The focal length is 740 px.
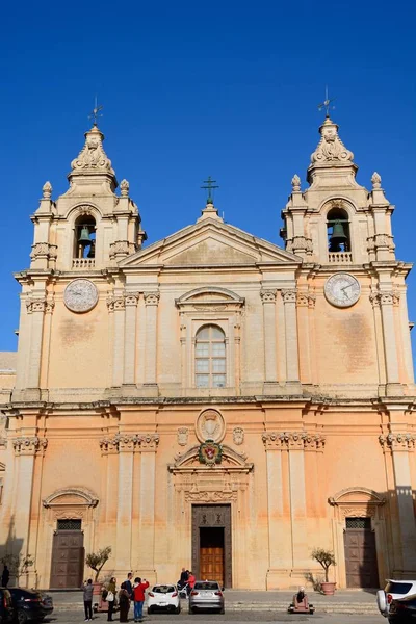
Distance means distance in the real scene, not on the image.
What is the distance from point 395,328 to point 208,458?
10085 millimetres

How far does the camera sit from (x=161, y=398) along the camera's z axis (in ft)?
102

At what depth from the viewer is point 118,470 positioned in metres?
30.8

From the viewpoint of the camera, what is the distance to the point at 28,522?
99.6 ft

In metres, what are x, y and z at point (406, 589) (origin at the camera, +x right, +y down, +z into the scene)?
(5.76, 8.06, 21.58)

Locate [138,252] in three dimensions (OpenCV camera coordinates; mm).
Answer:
(-3117, -2695, 33438)

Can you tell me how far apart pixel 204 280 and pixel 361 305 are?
7.16 meters

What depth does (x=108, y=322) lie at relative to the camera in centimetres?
3347

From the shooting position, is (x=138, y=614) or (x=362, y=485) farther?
(x=362, y=485)

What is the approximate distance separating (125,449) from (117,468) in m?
0.91

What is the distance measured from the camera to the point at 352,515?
30.4 metres

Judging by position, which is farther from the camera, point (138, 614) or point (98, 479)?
point (98, 479)

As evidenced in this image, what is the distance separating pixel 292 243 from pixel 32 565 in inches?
703

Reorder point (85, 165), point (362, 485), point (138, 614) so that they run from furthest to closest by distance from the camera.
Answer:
point (85, 165)
point (362, 485)
point (138, 614)

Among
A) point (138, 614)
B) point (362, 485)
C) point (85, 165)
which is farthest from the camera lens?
point (85, 165)

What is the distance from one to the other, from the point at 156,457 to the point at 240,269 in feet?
29.6

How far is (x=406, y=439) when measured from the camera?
3102 centimetres

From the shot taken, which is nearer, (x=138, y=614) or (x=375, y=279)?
(x=138, y=614)

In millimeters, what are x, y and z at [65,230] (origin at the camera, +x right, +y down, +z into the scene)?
(-6842, -3906, 35500)

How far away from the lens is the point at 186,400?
102 feet

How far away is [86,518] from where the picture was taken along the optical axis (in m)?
30.8

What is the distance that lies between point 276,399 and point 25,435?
425 inches

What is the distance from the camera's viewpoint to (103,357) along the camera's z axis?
32938 millimetres
